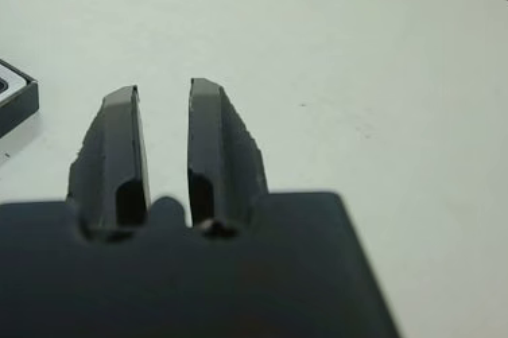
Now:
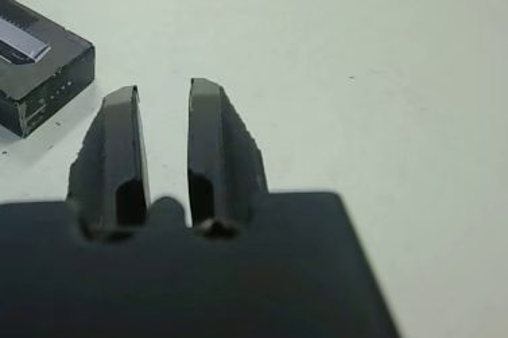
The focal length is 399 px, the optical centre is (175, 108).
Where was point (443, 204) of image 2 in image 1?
[385, 229]
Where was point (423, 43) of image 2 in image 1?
[372, 70]
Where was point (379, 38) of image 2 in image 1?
[330, 65]
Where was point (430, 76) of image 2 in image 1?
[377, 102]
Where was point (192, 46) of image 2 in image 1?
[149, 73]
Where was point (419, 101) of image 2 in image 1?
[366, 128]
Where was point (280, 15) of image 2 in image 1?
[237, 42]
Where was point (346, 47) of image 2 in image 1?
[299, 74]
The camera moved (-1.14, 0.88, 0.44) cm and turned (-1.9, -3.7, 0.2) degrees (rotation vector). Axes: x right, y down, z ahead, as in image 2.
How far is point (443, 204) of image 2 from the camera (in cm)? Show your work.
Same point in image 1: (385, 229)
Lens distortion: small
Corrected for the turn = (385, 229) rotated by (1.9, 3.7, -0.2) degrees = (417, 218)
Parallax in x = 417 − 443 = -26 px
Pixels from centre = 417 − 175 = 242 px
Depth = (focal length × move right − pixels from centre × move ahead) / parallax = (399 × (-1.14) − 242 × 0.44) / (-26) = (-454.86 − 106.48) / (-26) = -561.34 / (-26) = 21.6 cm
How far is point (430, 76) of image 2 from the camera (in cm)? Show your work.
Same point in image 1: (377, 102)
Lens distortion: small
Corrected for the turn = (377, 102) rotated by (1.9, 3.7, -0.2) degrees = (411, 88)
Parallax in x = 411 − 430 = -19 px
Pixels from centre = 411 − 175 = 236 px
Depth = (focal length × move right − pixels from centre × move ahead) / parallax = (399 × (-1.14) − 236 × 0.44) / (-19) = (-454.86 − 103.84) / (-19) = -558.7 / (-19) = 29.4 cm
